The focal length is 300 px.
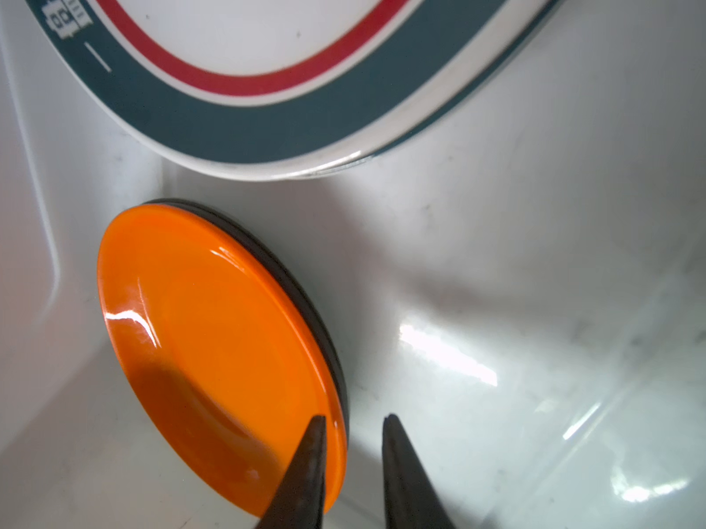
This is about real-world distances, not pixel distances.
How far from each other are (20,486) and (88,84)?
0.205m

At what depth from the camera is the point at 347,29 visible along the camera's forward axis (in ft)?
0.234

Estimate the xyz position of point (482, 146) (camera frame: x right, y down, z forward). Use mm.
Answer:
(39, -33, 88)

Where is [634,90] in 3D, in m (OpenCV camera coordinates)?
(0.068, -0.039, 0.071)

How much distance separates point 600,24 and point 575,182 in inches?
1.36

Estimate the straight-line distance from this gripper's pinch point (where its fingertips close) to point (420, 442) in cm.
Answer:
5.9

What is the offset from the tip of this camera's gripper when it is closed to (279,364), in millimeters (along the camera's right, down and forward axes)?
(-33, -6, 43)

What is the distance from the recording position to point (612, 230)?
3.23 inches

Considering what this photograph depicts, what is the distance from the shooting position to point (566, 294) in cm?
9.2

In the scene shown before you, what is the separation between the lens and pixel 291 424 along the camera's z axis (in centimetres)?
14.7

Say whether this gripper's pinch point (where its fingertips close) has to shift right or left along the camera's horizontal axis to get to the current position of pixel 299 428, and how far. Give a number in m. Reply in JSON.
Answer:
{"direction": "left", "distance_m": 0.025}

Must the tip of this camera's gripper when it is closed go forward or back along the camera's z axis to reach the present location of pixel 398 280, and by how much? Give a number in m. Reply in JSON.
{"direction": "forward", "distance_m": 0.019}

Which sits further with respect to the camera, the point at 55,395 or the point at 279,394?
the point at 55,395

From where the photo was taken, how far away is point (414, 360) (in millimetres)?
123

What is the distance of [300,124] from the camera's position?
0.259 ft

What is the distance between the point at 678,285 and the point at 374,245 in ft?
0.286

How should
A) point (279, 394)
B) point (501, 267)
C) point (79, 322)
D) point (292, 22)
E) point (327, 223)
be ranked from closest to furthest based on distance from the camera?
1. point (292, 22)
2. point (501, 267)
3. point (327, 223)
4. point (279, 394)
5. point (79, 322)

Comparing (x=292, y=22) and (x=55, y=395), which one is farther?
(x=55, y=395)

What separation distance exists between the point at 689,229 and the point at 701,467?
0.232ft

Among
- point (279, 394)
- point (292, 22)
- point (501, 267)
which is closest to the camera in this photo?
point (292, 22)

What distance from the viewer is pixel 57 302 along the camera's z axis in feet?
0.513

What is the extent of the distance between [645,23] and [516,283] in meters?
0.066

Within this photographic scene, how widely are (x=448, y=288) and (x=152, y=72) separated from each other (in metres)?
0.119

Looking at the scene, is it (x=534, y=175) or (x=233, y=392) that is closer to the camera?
(x=534, y=175)

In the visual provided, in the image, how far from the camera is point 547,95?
78 mm

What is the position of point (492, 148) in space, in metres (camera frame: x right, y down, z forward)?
(0.041, -0.032, 0.087)

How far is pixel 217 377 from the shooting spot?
16.1 cm
